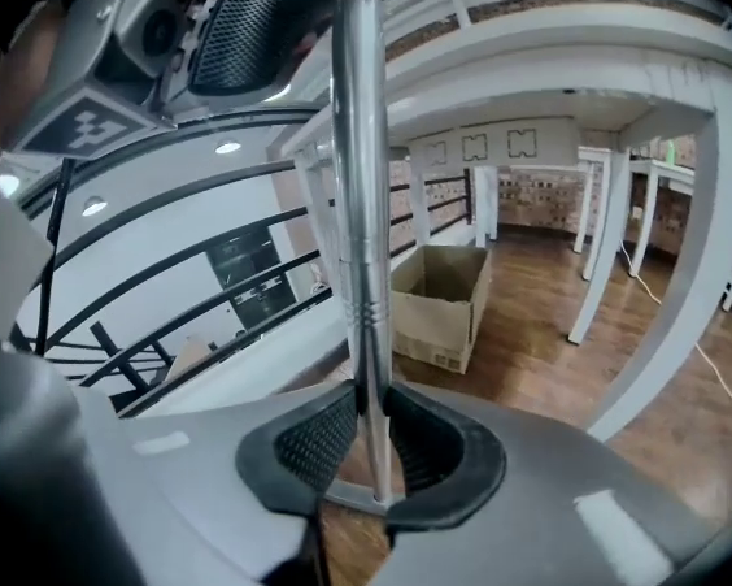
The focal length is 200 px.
For point column 449, row 328 versus point column 557, row 302, closer to the camera is point column 449, row 328.
For point column 479, row 352 versus point column 448, row 277, the deeper object is point column 448, row 277.
Point column 532, row 286 sits deeper in the scene than point column 423, row 321, by 31.3 centimeters.
The range from the camera to point column 421, row 293 is 88.9 centimeters.
The direct distance between point column 448, row 277 and point column 421, row 293 works out to 14.5 centimeters.
